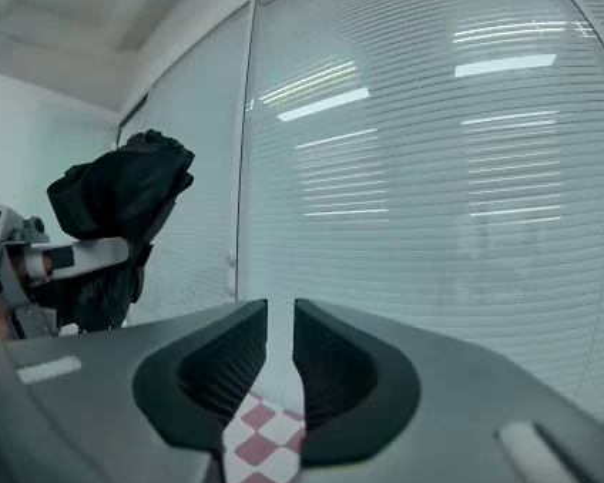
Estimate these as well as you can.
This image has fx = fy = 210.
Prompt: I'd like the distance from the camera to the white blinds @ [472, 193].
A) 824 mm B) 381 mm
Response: B

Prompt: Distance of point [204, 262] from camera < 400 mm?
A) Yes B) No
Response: B

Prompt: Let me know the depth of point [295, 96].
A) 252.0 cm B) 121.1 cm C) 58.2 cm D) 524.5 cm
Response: C

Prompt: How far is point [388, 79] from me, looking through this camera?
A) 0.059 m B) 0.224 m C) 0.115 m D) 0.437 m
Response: D

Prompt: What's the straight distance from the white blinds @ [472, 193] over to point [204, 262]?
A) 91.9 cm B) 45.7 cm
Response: A

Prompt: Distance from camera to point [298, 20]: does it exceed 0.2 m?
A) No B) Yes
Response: B

